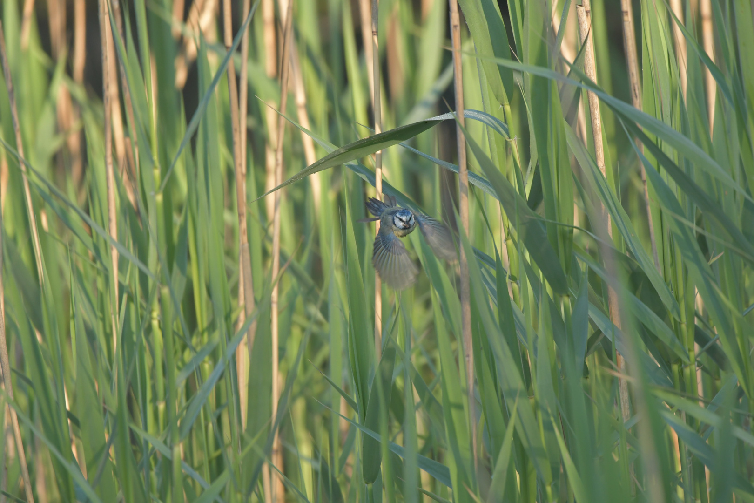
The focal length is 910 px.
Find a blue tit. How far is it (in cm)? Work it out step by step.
Location: (396, 249)
Edges: (378, 199), (418, 273)
Size in the image = √((418 − 378)² + (273 − 199)²) = 84 px
Real size ≈ 7.2 cm
Distance from the camera = focal length × real size ÷ size in the image = 910 × 7.2 ÷ 84 = 78.0 cm
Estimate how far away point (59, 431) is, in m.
0.80
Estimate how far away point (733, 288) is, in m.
0.70
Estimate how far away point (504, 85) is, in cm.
69.9
